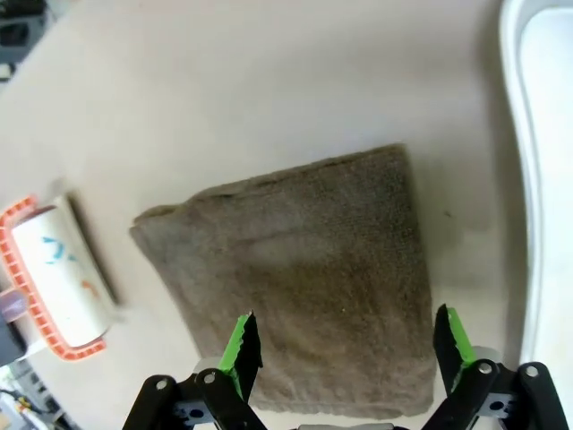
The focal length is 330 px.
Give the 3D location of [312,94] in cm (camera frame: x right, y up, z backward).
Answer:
(1.4, 5.8, -13.8)

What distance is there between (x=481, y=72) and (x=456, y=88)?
1.4 cm

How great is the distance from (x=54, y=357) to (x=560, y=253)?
0.57 metres

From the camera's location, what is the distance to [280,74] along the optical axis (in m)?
0.14

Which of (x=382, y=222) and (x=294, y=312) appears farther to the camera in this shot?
(x=294, y=312)

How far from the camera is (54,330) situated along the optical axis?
18.2 cm

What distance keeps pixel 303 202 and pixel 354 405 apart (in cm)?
14.1

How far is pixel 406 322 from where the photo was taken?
154 mm

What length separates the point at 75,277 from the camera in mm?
199

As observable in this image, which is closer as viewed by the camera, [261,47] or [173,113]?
[261,47]

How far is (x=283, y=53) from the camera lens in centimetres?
13.6

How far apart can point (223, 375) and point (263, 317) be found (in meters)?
0.09

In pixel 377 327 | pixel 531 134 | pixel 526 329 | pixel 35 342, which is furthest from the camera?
pixel 35 342

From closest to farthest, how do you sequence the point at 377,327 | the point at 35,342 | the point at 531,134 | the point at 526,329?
the point at 531,134 → the point at 526,329 → the point at 377,327 → the point at 35,342

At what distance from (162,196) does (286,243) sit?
82 mm

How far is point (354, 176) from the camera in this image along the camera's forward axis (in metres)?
0.14

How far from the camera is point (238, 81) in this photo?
14.7cm

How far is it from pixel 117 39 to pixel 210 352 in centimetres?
21.8

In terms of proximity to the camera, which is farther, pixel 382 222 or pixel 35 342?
pixel 35 342

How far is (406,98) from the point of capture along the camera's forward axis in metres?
0.12

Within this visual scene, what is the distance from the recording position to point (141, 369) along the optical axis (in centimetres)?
27.2

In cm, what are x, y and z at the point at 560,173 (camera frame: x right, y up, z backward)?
(12.7, 2.3, -10.8)

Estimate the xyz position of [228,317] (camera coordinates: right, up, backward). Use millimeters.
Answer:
(-33, -57, -195)
